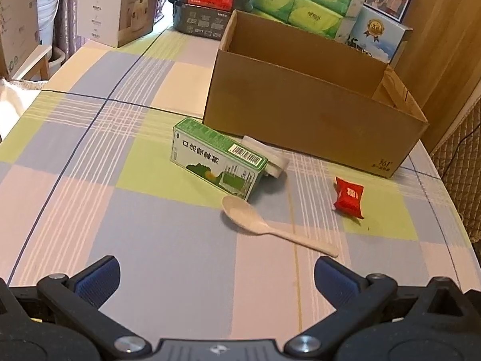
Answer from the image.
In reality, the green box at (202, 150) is 2.4 inches wide.
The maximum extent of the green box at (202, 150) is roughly 4.6 inches.
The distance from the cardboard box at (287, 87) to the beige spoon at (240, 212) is 6.9 inches.
